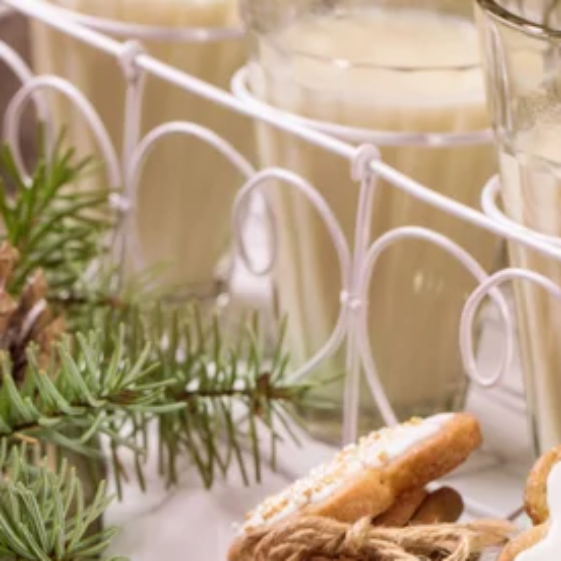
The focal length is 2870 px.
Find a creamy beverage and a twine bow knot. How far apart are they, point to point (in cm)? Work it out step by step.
Creamy beverage: at (379, 98), depth ≈ 61.6 cm
Twine bow knot: at (372, 551), depth ≈ 56.1 cm
Offset across the image ≈ 9.4 cm
Depth offset = 61.6 - 56.1 = 5.5 cm
Total distance = √(offset across the image² + depth offset²) = √(9.4² + 5.5²) = 10.9 cm
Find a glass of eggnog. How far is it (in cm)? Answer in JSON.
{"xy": [379, 78], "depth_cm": 61.6}
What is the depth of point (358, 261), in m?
0.610
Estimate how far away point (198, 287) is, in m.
0.715
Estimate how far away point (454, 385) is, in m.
0.658
